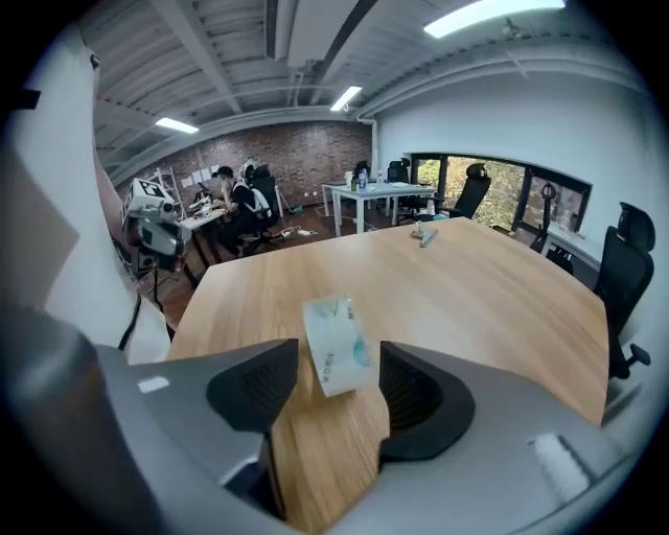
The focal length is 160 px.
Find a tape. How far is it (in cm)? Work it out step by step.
Position in the image: (337, 345)
Edges: (310, 352), (363, 336)
Span in pixels = √((363 − 310)² + (352 − 336)²) = 55 px
Real span ≈ 5.0 cm
Distance = focal length × real span ÷ span in pixels = 160 × 5.0 ÷ 55 = 14.5 cm
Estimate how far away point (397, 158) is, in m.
3.193
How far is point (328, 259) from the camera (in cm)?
42.5
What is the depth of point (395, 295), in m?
0.300
